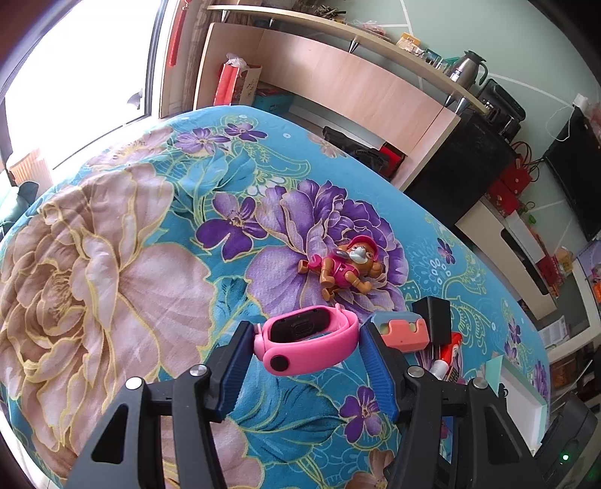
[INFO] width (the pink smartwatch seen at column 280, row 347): 5.3 cm.
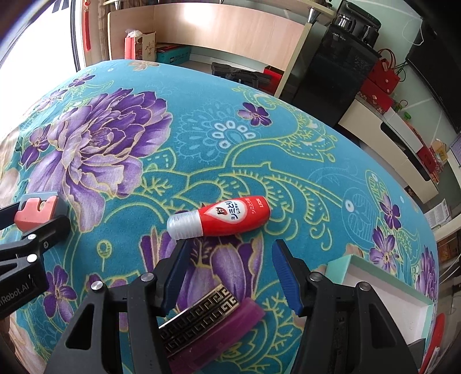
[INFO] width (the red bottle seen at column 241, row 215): 2.2 cm.
